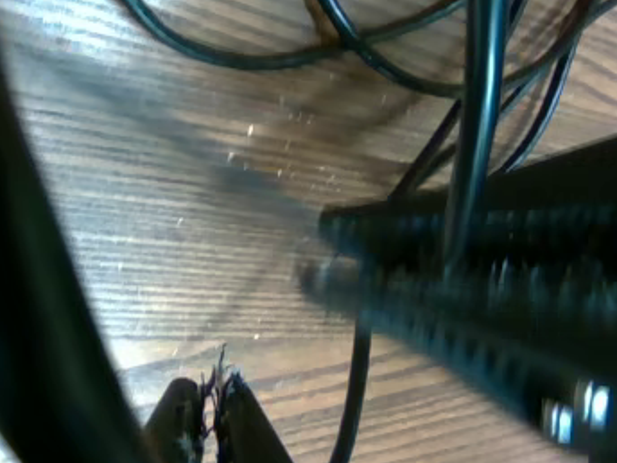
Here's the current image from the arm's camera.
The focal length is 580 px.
the surface at (x=379, y=85) depth value = 21cm
the surface at (x=15, y=49) range from camera = 15cm
the surface at (x=560, y=341) depth = 11cm
camera-nearest of the surface at (x=203, y=223) and the surface at (x=594, y=456) = The surface at (x=594, y=456)
the surface at (x=128, y=329) depth (from camera) = 20cm
distance between the surface at (x=413, y=108) and the surface at (x=128, y=329) = 13cm
point-to-point distance the surface at (x=203, y=223)–the surface at (x=560, y=341) = 12cm
